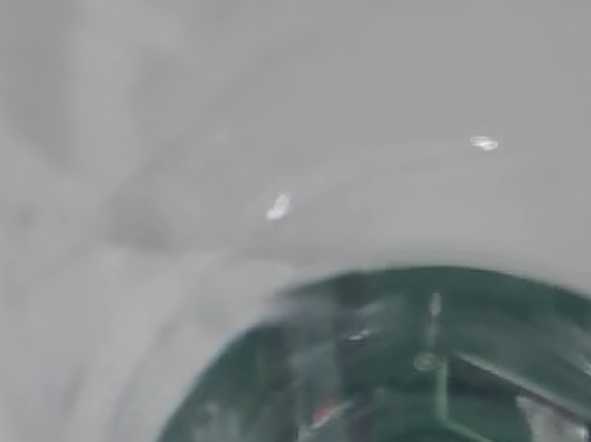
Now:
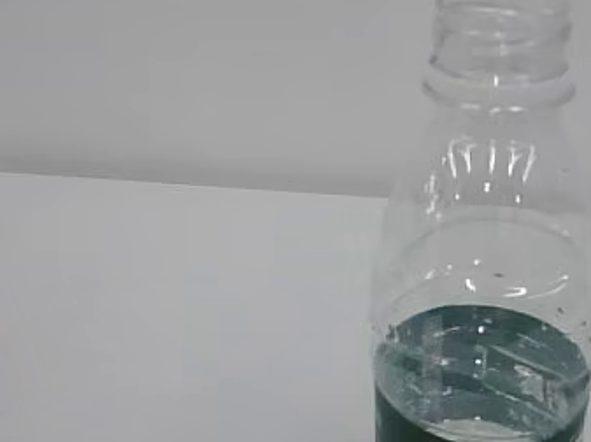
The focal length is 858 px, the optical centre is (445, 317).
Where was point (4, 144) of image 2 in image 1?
out of view
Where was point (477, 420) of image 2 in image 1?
out of view
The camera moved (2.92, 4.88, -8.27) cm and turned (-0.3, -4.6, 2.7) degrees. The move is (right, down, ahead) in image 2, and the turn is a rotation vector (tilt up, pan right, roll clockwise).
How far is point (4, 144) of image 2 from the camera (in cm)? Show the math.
Same point in image 1: out of view, so can't triangulate
Estimated depth ≈ 52.0 cm
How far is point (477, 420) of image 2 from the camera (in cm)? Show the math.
Same point in image 1: out of view, so can't triangulate
Estimated depth ≈ 20.5 cm
